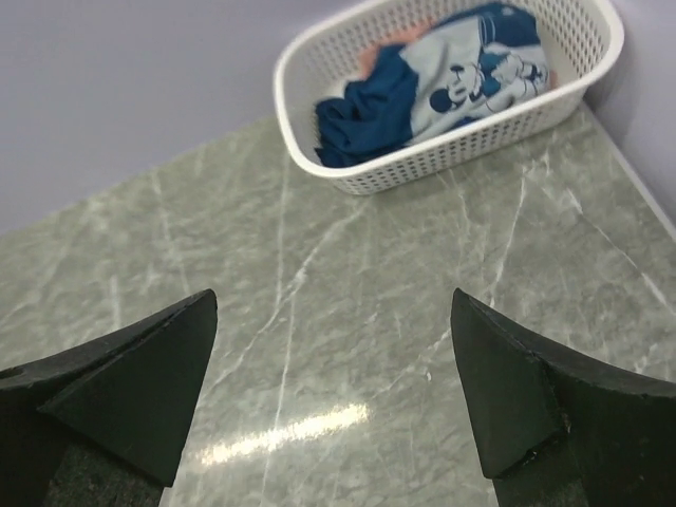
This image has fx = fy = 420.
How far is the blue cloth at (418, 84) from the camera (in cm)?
47.7
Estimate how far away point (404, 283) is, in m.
0.451
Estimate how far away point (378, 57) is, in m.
0.530
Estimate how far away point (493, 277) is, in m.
0.425
